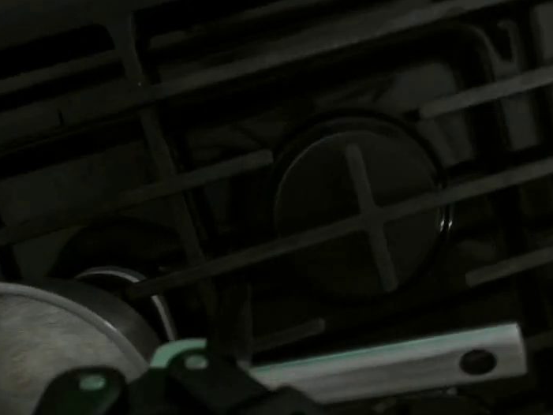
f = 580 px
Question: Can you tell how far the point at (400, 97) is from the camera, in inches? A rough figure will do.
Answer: 15 in

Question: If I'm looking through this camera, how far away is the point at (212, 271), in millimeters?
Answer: 330 mm

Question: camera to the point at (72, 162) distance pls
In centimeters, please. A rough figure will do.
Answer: 37 cm

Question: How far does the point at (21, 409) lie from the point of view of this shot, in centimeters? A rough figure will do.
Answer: 33 cm

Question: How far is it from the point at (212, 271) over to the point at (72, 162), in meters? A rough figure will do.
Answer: 0.12 m

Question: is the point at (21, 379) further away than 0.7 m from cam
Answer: no

